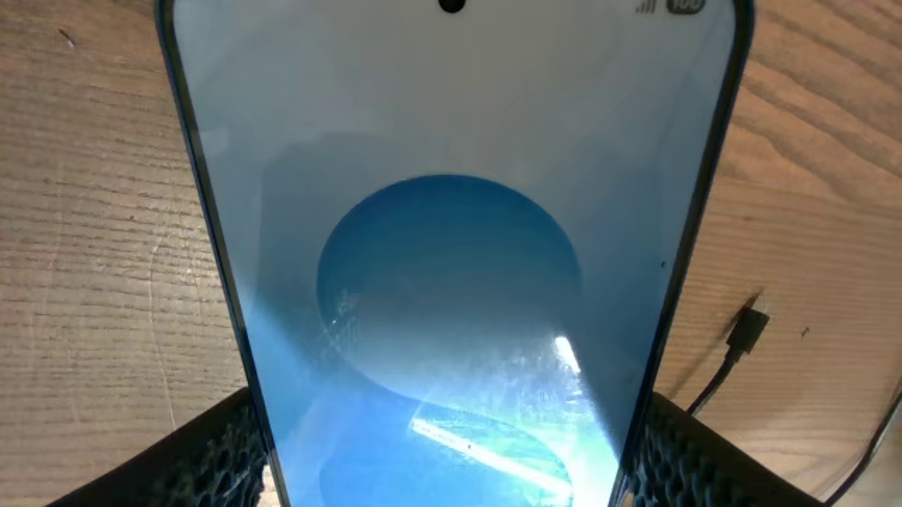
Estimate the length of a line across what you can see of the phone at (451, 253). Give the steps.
True span ≈ 7.6 cm
Edge pixels: (216, 253), (689, 253)
Apparent span = 689 − 216 = 473 px
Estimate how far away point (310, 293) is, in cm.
7.6
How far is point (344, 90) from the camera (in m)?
0.062
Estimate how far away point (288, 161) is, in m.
0.067
